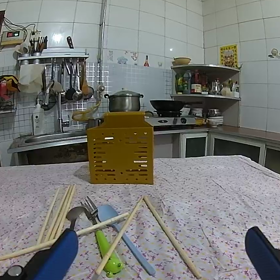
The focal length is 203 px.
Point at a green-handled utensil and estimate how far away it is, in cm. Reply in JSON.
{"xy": [104, 248], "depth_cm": 23.3}
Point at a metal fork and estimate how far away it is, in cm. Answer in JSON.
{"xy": [89, 208], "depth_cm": 34.1}
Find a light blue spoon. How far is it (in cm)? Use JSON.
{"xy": [127, 236], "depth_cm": 27.2}
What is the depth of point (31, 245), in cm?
23.0
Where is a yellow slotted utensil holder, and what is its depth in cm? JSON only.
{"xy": [121, 151], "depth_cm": 44.5}
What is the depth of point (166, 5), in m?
1.744
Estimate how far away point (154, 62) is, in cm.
187.9
